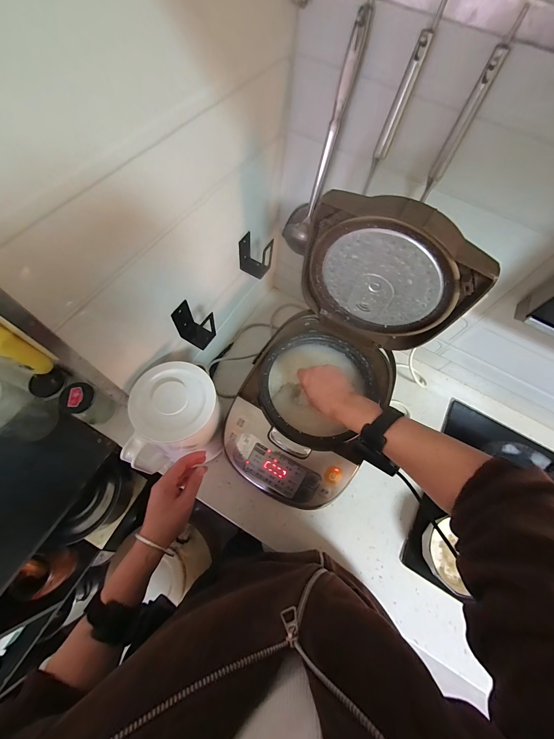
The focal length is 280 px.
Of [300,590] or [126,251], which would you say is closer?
[300,590]

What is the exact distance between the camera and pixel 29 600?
0.667m

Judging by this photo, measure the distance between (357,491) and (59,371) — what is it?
27.32 inches

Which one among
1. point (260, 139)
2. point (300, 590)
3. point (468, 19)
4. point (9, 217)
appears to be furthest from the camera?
point (260, 139)

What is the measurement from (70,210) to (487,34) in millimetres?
484

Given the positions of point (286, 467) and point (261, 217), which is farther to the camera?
point (261, 217)

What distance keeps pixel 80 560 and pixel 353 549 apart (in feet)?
2.432

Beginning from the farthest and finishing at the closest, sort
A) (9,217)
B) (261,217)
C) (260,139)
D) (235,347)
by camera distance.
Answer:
(235,347), (261,217), (260,139), (9,217)

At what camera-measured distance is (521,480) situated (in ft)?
0.844

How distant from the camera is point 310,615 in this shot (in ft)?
0.781

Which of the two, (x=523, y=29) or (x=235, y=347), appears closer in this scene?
(x=523, y=29)

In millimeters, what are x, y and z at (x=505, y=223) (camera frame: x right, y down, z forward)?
(361, -231, 442)

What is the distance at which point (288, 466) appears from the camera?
469 millimetres

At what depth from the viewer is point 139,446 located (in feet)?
1.356

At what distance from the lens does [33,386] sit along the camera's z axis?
564 millimetres

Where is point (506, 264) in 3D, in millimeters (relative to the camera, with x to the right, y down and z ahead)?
(396, -182, 483)

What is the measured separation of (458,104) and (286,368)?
45.8cm

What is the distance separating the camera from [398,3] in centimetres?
32.6

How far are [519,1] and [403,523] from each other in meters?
0.776

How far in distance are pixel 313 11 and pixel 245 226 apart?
0.276 meters

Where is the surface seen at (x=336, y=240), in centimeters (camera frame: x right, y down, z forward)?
(9.1, -19.9, 43.1)

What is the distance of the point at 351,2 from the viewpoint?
0.343 metres

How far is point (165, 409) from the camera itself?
0.430 metres
